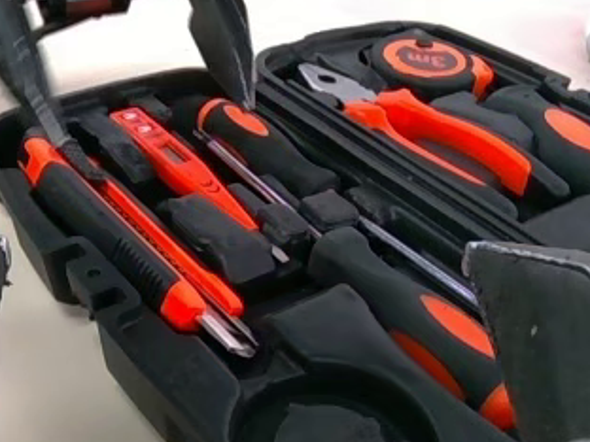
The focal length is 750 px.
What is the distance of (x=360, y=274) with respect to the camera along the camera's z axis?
0.264 m

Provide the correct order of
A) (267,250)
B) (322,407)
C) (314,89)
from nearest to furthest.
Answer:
(322,407), (267,250), (314,89)

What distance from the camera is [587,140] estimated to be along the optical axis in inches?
13.88

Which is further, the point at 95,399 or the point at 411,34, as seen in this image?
the point at 411,34

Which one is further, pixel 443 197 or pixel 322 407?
pixel 443 197

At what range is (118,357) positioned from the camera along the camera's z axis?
0.742ft

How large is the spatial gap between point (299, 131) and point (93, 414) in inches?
6.65

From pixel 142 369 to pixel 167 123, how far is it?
155mm

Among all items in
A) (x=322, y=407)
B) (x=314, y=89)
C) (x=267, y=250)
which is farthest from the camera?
(x=314, y=89)

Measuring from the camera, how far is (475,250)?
0.106 meters

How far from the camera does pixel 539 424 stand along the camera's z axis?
87mm

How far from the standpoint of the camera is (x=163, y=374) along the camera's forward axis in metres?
0.217

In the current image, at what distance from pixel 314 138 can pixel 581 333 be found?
26.5cm

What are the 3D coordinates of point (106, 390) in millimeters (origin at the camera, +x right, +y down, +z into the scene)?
(-62, 56, 239)

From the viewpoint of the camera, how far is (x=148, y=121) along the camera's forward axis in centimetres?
33.6

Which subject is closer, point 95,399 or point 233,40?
point 95,399

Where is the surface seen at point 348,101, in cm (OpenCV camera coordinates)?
(2.5, -5.8, 37.2)

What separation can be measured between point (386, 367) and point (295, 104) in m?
0.164

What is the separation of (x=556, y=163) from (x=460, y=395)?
0.508 feet

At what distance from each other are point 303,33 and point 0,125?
273mm

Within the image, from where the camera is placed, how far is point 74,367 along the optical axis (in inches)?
9.65

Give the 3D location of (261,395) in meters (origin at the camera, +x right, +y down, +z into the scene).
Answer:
(-0.010, 0.053, 0.222)

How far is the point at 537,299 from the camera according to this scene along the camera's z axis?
89 millimetres
